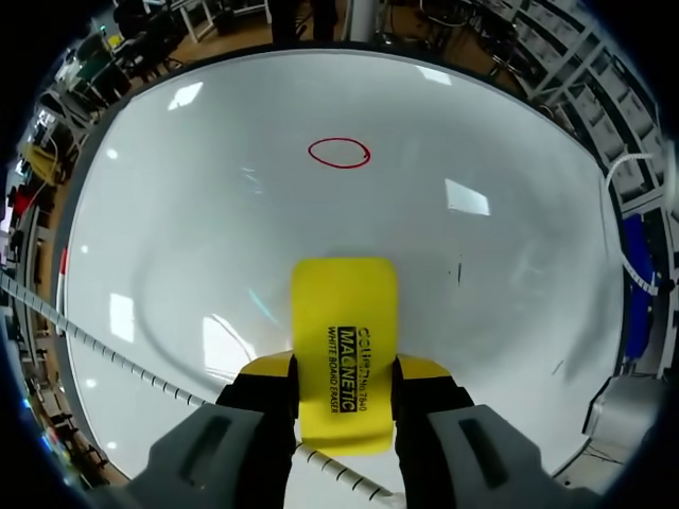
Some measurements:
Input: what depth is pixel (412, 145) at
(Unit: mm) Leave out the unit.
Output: 146
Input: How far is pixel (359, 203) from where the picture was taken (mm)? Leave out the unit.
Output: 137
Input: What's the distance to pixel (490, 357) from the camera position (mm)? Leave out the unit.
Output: 124
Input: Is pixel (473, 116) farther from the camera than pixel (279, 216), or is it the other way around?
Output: pixel (473, 116)
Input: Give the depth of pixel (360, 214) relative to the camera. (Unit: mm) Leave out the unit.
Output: 135
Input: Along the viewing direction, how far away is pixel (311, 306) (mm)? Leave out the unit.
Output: 93
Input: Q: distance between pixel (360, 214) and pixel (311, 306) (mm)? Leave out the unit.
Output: 68
